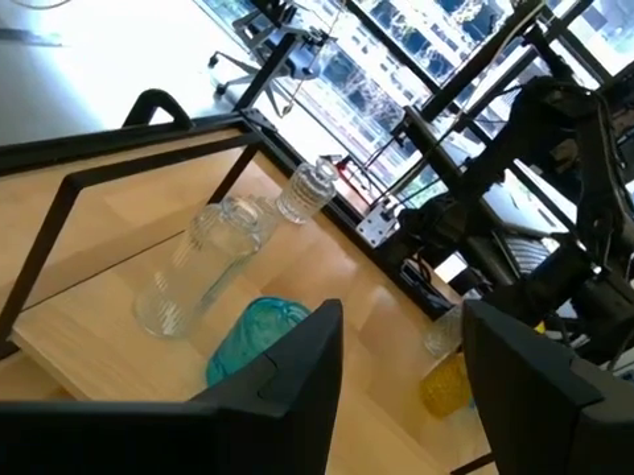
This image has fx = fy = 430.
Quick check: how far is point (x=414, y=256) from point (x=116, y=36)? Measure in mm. 2521
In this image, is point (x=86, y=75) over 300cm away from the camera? No.
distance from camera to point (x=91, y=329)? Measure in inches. 13.2
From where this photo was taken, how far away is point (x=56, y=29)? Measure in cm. 227.5
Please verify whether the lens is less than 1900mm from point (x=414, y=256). Yes.
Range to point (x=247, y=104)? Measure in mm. 2593
